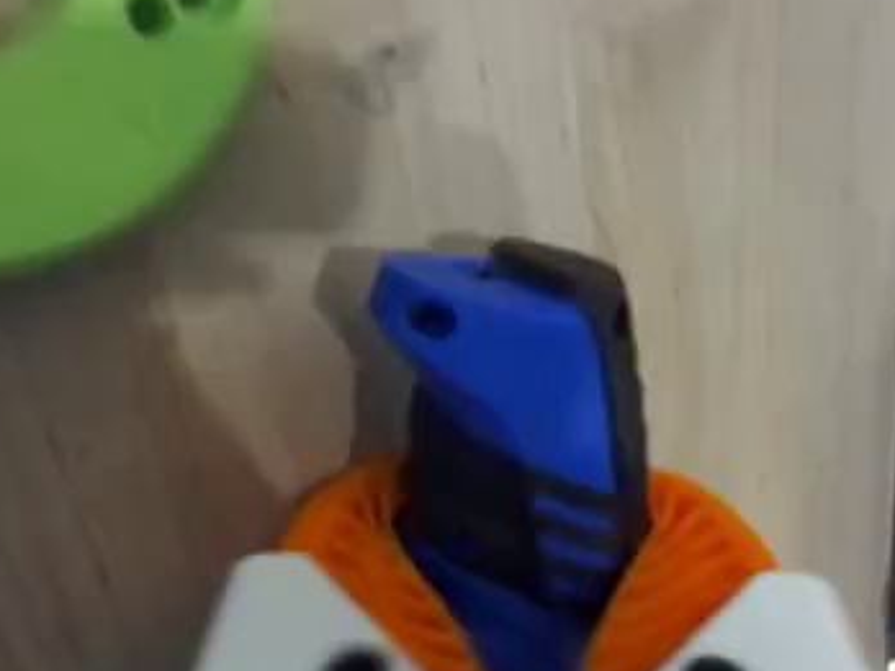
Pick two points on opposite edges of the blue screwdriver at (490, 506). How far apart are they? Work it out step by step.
Actual size ~ 4.7 cm
Endpoints: (396, 519), (646, 486)
Size in pixels = sqrt((646 - 396)**2 + (519 - 486)**2) = 252 px
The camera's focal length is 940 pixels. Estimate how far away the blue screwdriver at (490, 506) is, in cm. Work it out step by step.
Depth = focal length * actual size / size in pixels = 940 * 4.7 / 252 = 17.5 cm
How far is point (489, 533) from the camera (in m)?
0.168
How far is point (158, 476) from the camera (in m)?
0.162
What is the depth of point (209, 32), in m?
0.126
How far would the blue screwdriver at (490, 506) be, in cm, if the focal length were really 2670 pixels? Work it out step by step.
Depth = focal length * actual size / size in pixels = 2670 * 4.7 / 252 = 49.8 cm
